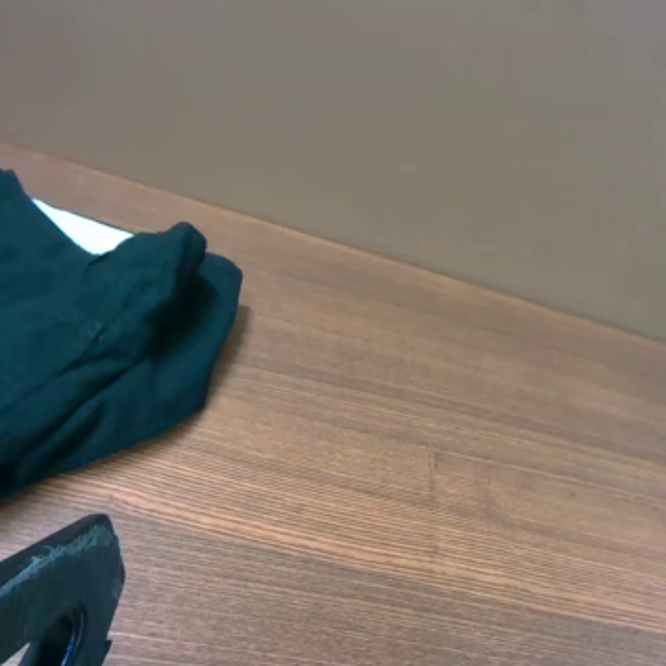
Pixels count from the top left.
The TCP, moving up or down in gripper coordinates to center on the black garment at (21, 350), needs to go 6.2 centimeters down.
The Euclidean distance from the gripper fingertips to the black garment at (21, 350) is 27.4 centimeters.
